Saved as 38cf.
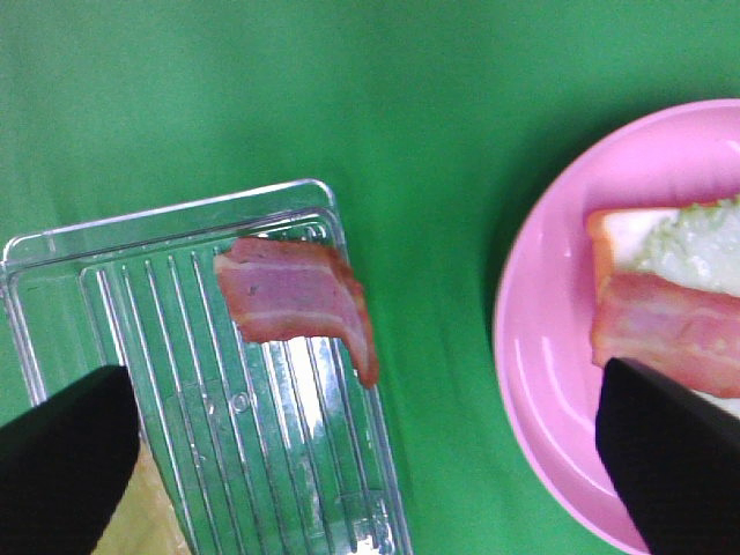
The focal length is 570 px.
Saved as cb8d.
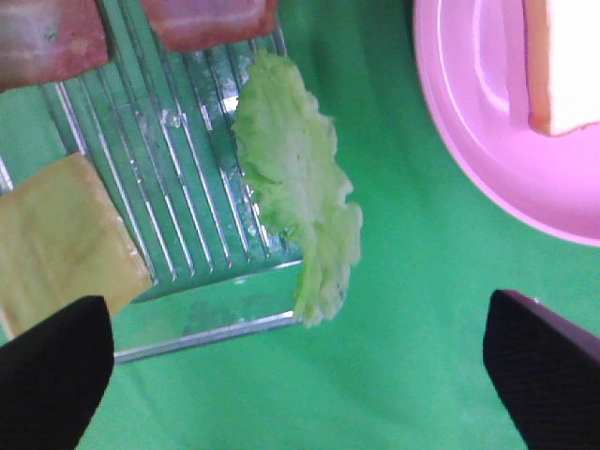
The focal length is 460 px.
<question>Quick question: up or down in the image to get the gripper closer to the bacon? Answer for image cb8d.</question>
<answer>Up</answer>
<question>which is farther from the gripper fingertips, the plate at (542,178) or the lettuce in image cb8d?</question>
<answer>The plate</answer>
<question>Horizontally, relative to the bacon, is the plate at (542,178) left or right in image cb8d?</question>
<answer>Right</answer>
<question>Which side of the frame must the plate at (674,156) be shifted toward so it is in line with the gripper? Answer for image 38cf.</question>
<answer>Left</answer>
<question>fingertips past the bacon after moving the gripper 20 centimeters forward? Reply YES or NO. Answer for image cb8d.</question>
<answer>YES</answer>
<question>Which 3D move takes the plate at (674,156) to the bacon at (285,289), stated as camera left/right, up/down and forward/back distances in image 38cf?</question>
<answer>Left: 18.1 centimeters / down: 6.2 centimeters / back: 0.0 centimeters</answer>
